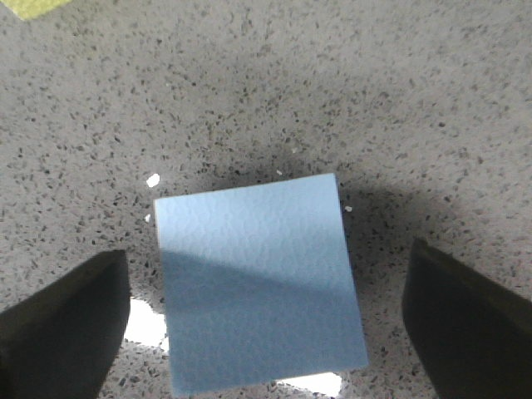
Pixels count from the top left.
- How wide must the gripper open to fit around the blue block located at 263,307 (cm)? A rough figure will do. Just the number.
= 6
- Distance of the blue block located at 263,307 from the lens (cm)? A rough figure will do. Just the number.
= 13
